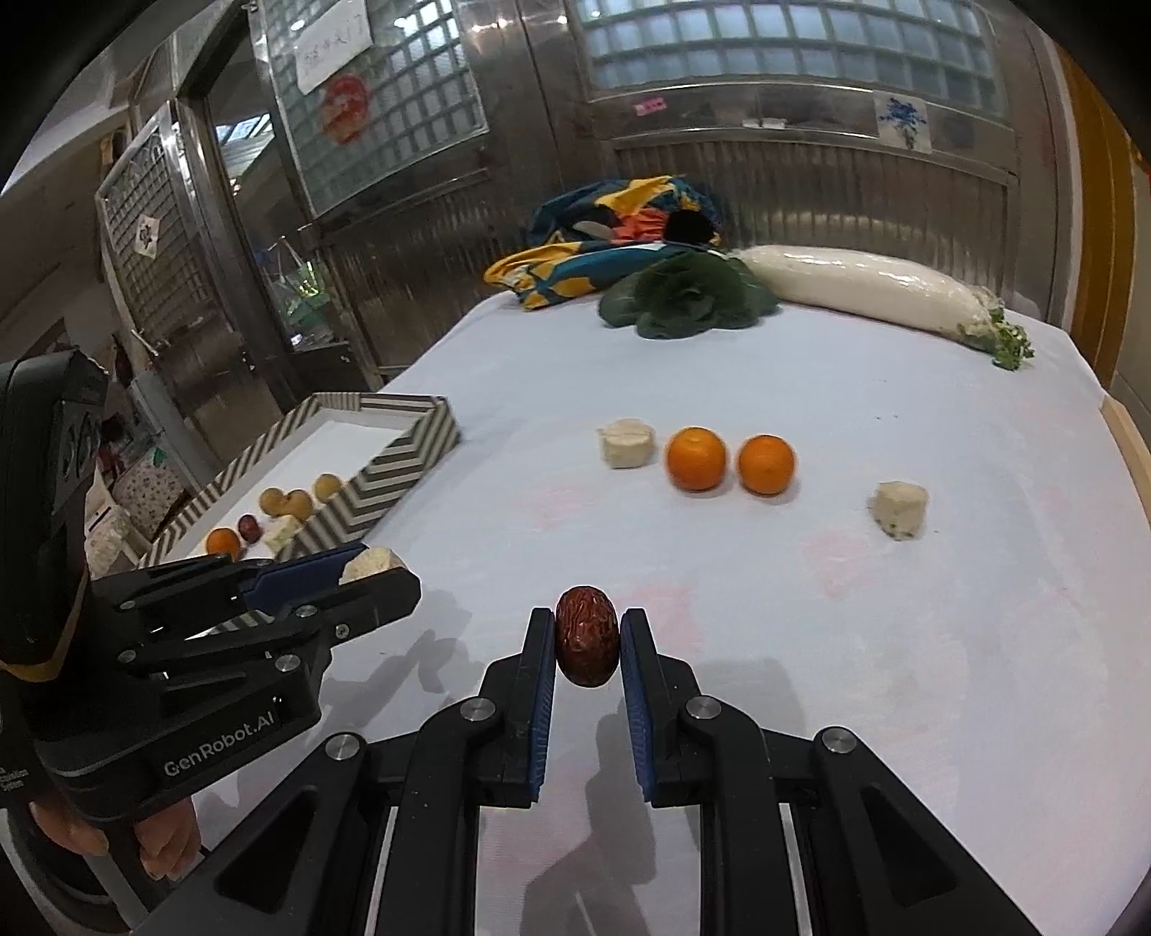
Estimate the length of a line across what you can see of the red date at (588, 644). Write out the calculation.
Actual size ≈ 2.9 cm
Endpoints: (588, 586), (588, 687)
Size in pixels = 687 - 586 = 101 px
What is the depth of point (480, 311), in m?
0.597
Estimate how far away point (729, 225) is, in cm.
53.7
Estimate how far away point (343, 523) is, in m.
0.247
